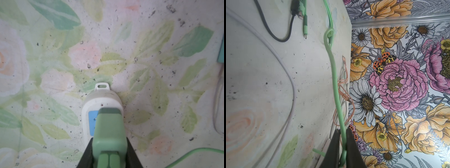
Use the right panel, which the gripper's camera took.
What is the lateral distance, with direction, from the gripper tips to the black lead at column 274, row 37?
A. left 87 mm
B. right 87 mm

A.

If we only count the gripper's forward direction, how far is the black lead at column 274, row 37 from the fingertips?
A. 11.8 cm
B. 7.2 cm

B.

